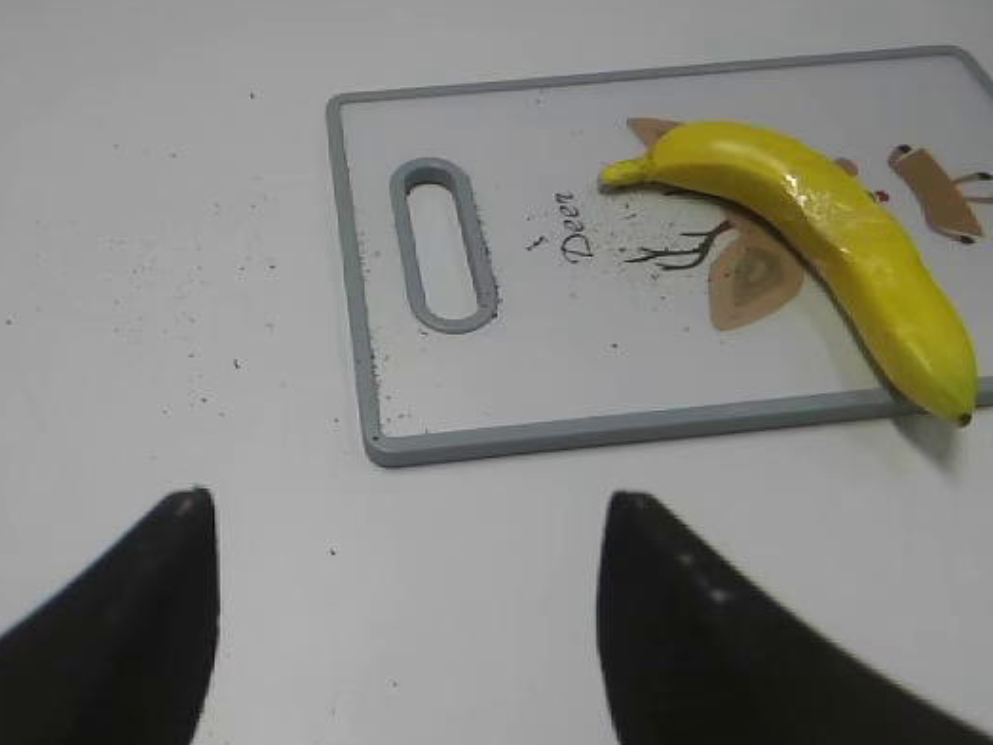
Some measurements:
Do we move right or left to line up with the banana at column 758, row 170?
Right
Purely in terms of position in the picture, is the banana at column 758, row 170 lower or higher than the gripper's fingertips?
Higher
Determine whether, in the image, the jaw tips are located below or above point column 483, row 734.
Above
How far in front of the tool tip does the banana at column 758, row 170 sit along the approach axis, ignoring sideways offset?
32.0 centimetres
